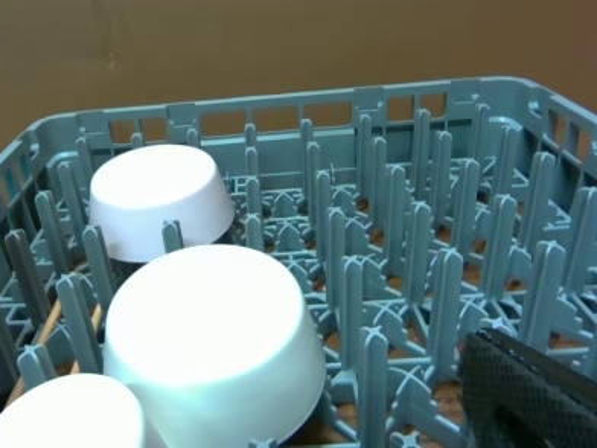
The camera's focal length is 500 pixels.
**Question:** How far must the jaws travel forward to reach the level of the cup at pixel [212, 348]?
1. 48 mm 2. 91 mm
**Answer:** 2

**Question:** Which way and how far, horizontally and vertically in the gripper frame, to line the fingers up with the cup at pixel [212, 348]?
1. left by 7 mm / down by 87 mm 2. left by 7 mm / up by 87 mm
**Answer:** 1

